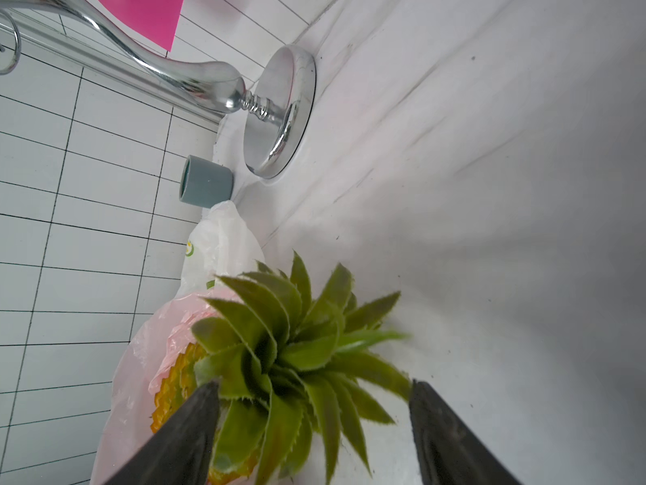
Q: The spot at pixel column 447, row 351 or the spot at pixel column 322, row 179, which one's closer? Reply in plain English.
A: The spot at pixel column 447, row 351 is nearer the lens.
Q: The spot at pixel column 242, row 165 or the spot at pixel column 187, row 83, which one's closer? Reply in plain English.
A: The spot at pixel column 187, row 83 is nearer the lens.
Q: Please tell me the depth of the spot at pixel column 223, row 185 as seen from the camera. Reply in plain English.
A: Looks like 0.453 m.
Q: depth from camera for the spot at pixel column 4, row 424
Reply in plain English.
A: Estimated at 0.490 m.
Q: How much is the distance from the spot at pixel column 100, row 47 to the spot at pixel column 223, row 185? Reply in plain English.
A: That's roughly 0.381 m.
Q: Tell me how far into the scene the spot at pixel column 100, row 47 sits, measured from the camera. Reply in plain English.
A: Around 0.514 m.
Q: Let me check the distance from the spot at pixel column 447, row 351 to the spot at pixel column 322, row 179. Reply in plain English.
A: Approximately 0.168 m.
